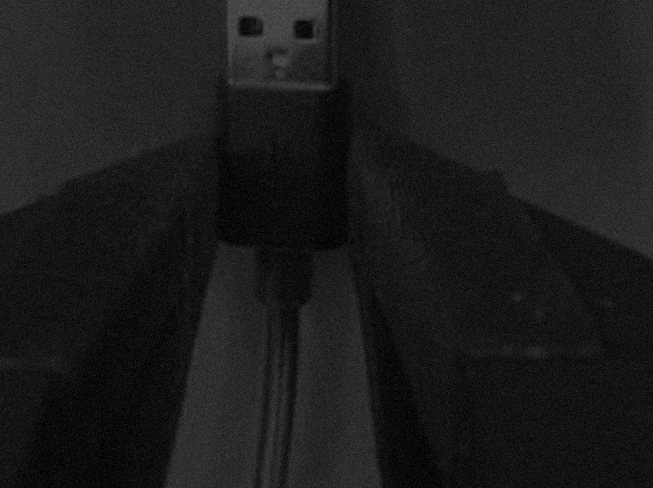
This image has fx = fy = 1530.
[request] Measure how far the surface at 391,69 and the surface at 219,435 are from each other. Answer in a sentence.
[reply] Measured point to point, the surface at 391,69 and the surface at 219,435 are 4.8 centimetres apart.
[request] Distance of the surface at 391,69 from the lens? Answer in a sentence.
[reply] The distance from the camera to the surface at 391,69 is 16.5 centimetres.
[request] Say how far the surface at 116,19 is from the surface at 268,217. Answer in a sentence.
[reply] Between the surface at 116,19 and the surface at 268,217, the distance is 2.7 centimetres.
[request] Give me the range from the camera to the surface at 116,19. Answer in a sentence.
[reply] The distance from the camera to the surface at 116,19 is 16.3 centimetres.
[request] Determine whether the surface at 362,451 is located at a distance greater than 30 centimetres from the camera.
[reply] No
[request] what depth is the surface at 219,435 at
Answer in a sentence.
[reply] The surface at 219,435 appears at a camera distance of 18.1 centimetres.
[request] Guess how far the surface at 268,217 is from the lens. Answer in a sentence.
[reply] From the viewpoint of this photo, the surface at 268,217 is 16.6 centimetres away.
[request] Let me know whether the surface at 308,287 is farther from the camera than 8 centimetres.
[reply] Yes
